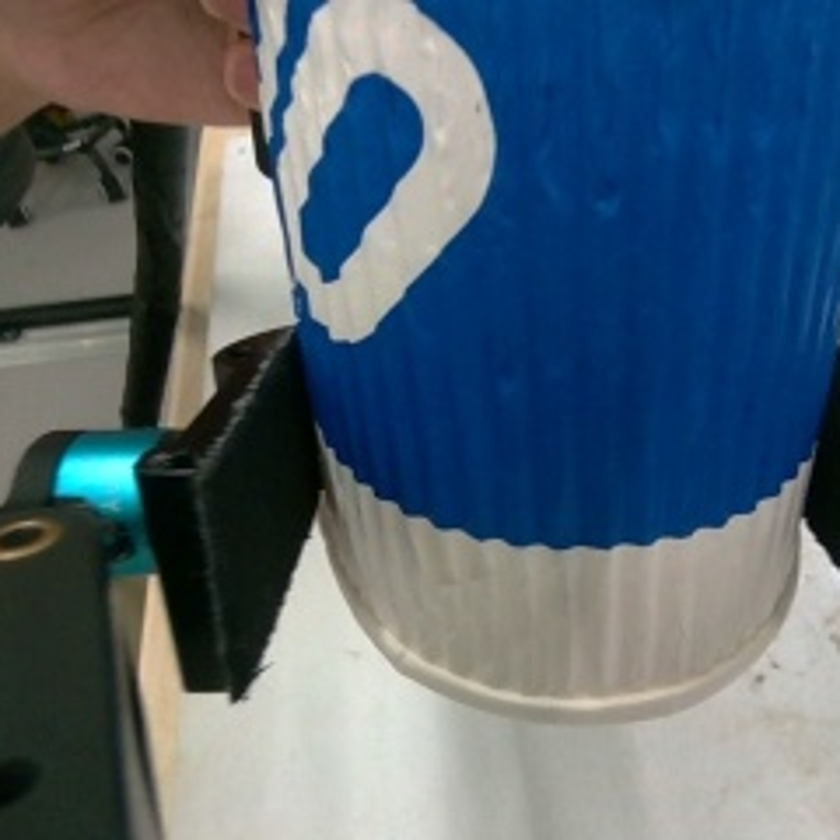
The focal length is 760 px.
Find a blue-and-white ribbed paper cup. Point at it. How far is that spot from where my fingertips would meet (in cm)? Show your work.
Where the fingertips would meet: pixel (553, 463), depth ~ 11.2 cm
Blue-and-white ribbed paper cup: pixel (572, 169), depth ~ 6.3 cm
Forward = object depth - fingertip depth = 6.3 - 11.2 = -4.9 cm
Right of the fingertips ~ -0.2 cm
Down from the fingertips ~ -2.7 cm
Distance = sqrt(forward**2 + right**2 + down**2) = sqrt((-4.9)**2 + (-0.2)**2 + (-2.7)**2) = 5.6 cm
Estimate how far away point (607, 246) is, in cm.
6.6
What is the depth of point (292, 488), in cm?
9.4
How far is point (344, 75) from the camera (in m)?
0.066
